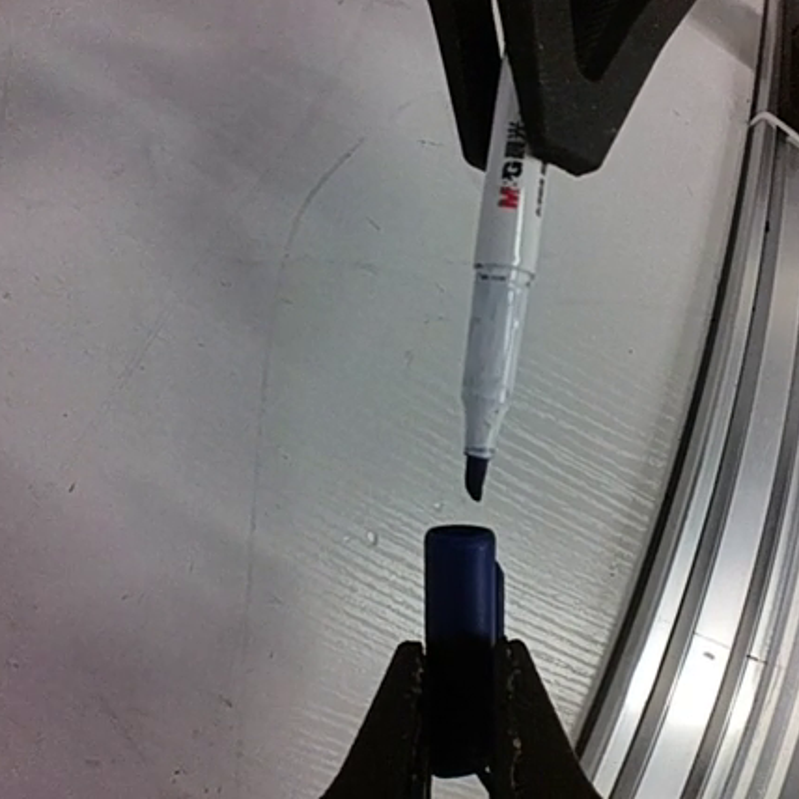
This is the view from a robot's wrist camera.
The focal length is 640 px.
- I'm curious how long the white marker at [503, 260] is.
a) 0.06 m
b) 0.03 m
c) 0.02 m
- a
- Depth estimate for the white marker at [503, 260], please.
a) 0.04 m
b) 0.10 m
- b
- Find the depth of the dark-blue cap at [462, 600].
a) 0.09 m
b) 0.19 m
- a
